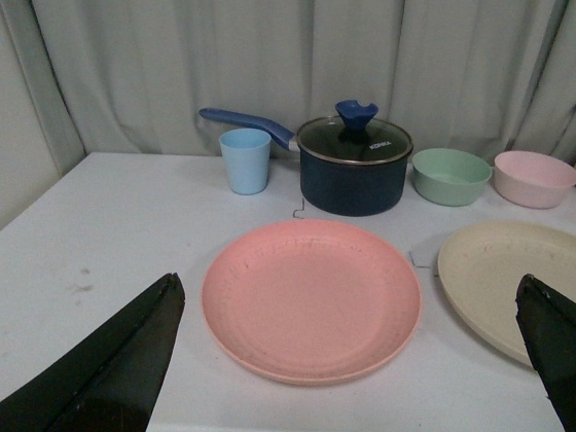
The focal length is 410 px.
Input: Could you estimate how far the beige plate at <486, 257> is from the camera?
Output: 503 mm
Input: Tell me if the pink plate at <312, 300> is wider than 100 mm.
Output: yes
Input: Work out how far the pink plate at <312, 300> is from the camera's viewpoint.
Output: 439 mm
